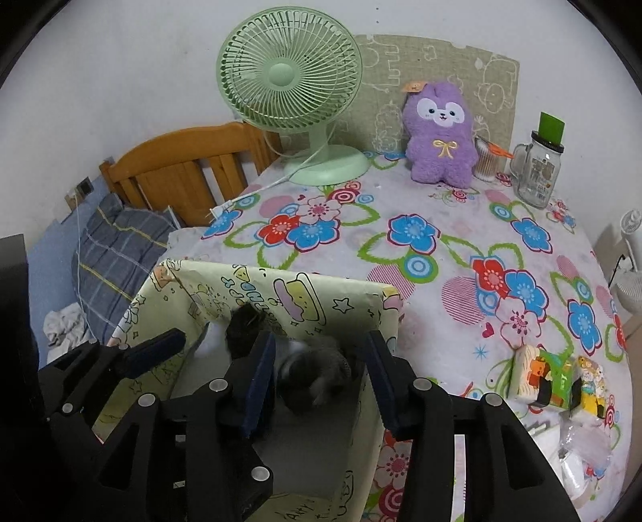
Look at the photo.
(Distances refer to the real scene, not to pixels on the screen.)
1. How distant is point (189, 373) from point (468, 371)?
0.269 meters
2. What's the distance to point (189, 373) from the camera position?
0.211 meters
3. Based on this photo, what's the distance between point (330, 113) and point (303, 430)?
0.399 meters
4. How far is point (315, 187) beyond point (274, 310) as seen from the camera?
0.241 meters
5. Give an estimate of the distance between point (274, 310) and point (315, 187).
0.304 meters
